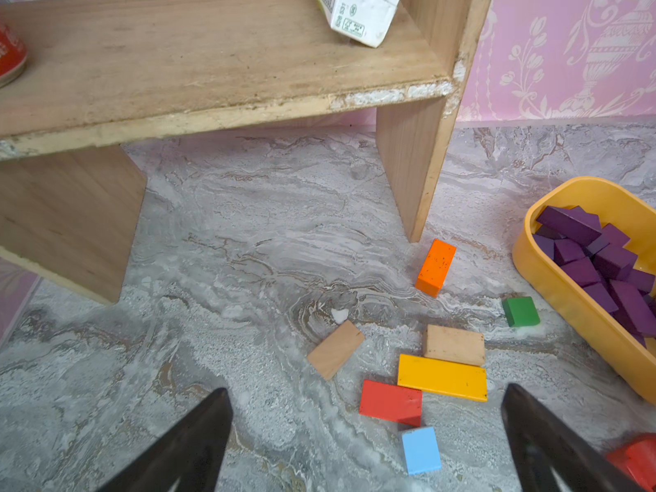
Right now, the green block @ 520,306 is twenty-nine centimetres from the gripper tips.
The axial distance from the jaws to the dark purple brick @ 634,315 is seventeen centimetres.
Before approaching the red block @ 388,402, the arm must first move two centimetres to the right and seventeen centimetres down.
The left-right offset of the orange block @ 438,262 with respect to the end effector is eight centimetres to the right.
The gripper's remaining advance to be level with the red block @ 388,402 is eleven centimetres.
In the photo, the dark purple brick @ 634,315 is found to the right of the gripper.
